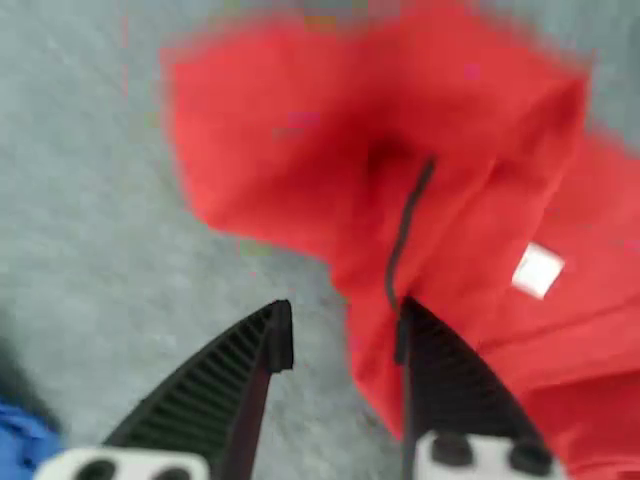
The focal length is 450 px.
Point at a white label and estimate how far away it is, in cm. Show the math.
Location: (538, 269)
Edges: (527, 292), (548, 250)
Size in pixels = sqrt((548 - 527)^2 + (292 - 250)^2) = 47 px
Actual size: about 1.7 cm
Depth = focal length * actual size / size in pixels = 450 * 1.7 / 47 = 16.3 cm
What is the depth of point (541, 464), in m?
0.072
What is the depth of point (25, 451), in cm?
21.7
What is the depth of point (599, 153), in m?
0.160
